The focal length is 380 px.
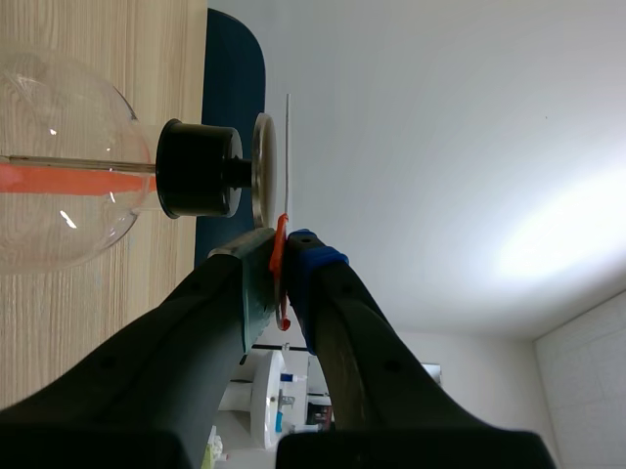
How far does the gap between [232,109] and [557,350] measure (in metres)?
2.60

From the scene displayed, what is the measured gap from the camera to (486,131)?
118.5cm

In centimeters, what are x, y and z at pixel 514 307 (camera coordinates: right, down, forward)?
(113.1, 43.4, 218.9)

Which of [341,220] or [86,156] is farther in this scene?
[341,220]

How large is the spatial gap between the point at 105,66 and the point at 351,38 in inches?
32.42

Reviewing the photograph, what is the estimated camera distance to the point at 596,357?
2057 millimetres

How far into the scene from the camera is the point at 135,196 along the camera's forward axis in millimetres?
140

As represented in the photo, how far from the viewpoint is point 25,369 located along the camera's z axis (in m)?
0.23

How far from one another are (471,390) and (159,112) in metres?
2.64

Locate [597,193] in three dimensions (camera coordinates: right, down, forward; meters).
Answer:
(1.011, -0.139, 1.371)

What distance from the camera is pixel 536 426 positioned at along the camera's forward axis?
2351mm

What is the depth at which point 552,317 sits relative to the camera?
89.36 inches

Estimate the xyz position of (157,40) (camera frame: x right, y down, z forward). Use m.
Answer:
(-0.162, -0.193, 0.379)

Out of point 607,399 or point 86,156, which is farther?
point 607,399

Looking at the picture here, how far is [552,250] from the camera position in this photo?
1.69 m

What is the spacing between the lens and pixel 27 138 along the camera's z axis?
0.393 feet

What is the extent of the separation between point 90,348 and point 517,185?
1415mm

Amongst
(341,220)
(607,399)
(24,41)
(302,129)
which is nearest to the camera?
(24,41)

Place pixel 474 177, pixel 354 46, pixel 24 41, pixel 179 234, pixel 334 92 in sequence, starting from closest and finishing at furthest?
pixel 24 41, pixel 179 234, pixel 354 46, pixel 334 92, pixel 474 177

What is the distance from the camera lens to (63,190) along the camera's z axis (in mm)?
127

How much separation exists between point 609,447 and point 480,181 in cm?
166.3

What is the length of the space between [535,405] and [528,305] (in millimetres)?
764
